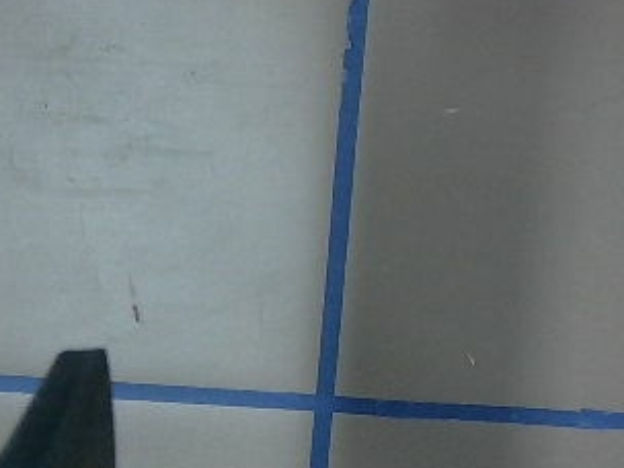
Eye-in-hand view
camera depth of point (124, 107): 48 cm
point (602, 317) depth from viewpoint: 51 cm
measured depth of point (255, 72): 47 cm
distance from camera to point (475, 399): 52 cm
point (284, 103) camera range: 47 cm
